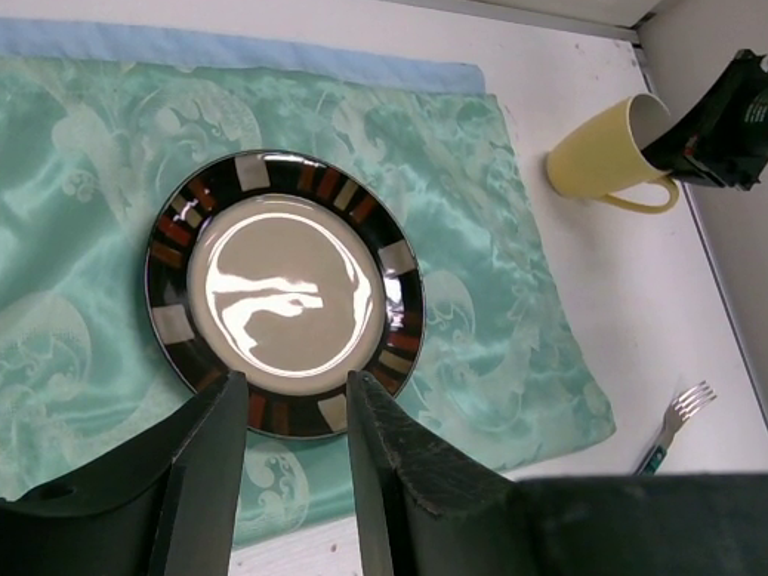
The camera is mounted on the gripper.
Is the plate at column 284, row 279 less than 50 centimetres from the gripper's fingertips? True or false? true
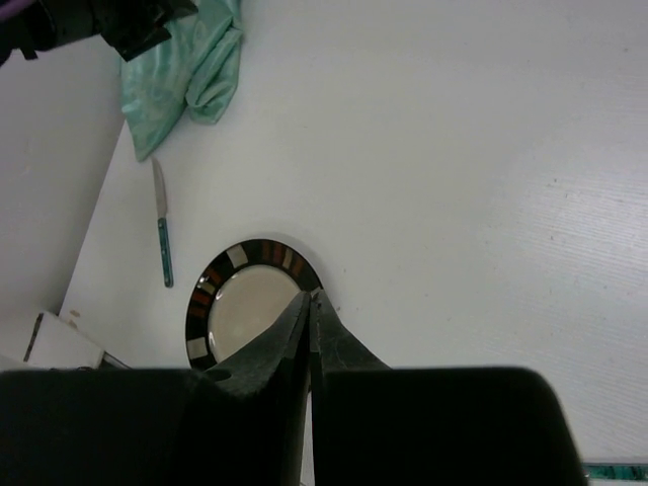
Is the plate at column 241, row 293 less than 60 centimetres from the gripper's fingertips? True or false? true
